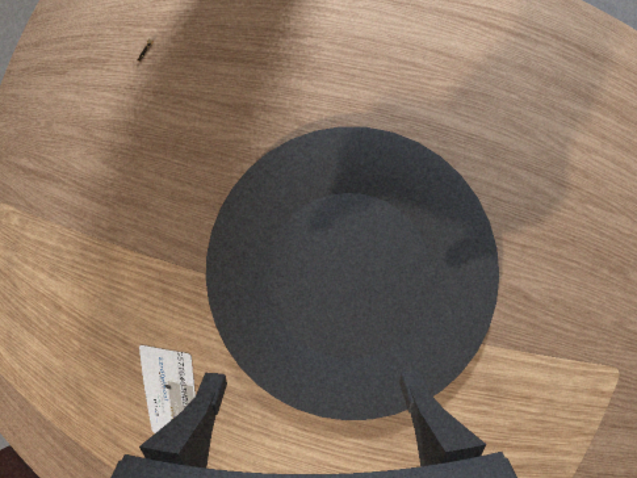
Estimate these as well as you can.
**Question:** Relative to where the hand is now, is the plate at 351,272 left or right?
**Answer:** Right.

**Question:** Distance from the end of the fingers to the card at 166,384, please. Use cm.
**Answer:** 16.9 cm.

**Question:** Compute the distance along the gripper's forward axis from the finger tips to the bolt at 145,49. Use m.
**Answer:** 0.178 m.

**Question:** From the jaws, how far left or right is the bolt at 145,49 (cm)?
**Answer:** 15.4 cm to the left.

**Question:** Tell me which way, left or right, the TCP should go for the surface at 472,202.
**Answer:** Right.

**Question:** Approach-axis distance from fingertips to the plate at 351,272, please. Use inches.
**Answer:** 3.1 in.

